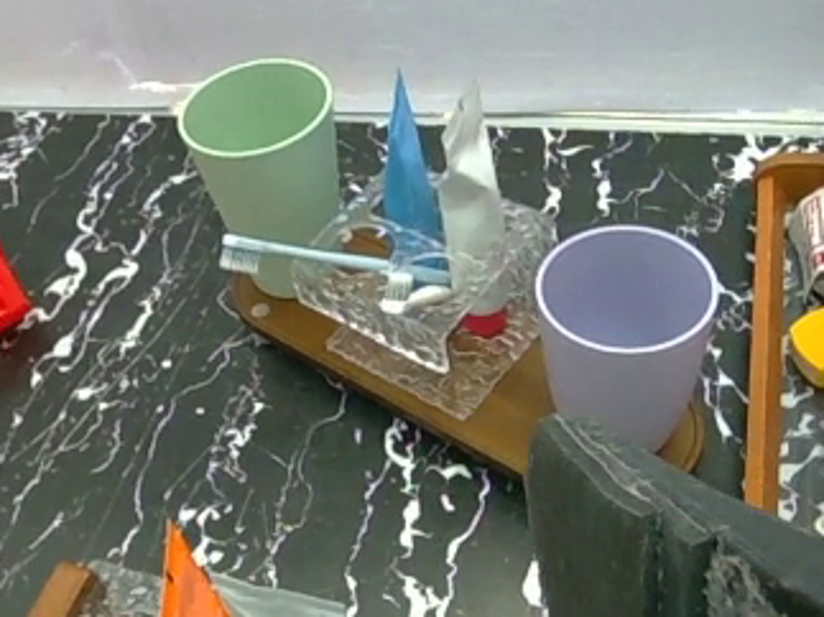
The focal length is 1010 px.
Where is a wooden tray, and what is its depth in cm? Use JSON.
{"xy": [496, 432], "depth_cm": 53.4}
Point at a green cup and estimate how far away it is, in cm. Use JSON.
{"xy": [279, 113], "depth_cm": 59.2}
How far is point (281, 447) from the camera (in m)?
0.590
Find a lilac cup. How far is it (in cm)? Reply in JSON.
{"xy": [626, 291], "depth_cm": 48.2}
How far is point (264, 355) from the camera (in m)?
0.641
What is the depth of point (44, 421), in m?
0.640
